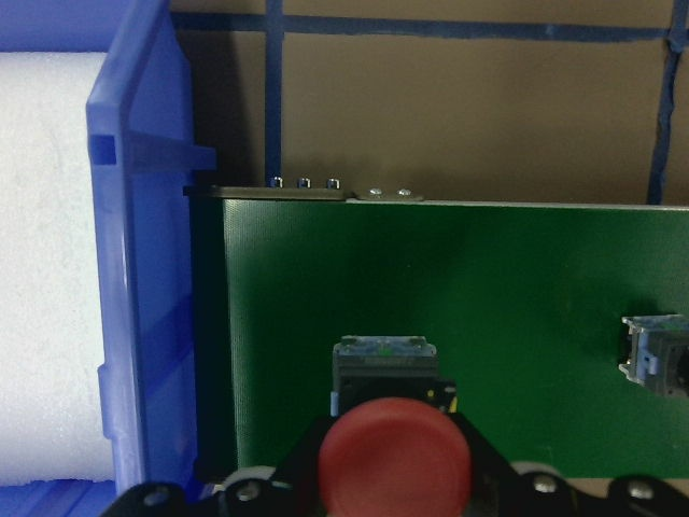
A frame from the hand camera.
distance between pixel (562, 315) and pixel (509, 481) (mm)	164
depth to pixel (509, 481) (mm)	116
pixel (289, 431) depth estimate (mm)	265
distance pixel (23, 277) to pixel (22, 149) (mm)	73
